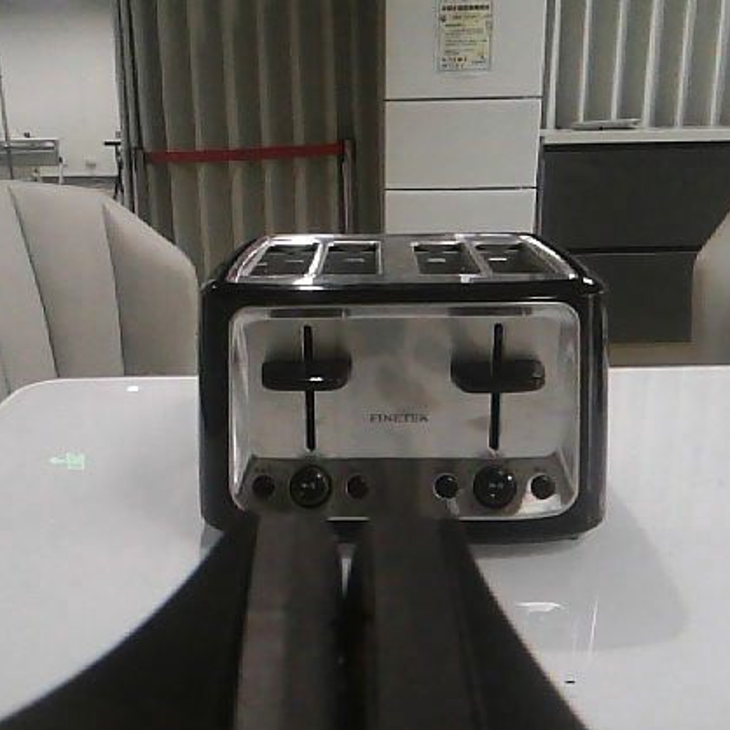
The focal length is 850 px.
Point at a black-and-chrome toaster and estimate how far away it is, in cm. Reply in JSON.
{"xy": [388, 374], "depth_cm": 52.3}
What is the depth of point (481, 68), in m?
3.214
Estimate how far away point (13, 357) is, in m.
1.458
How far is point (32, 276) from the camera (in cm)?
151.4
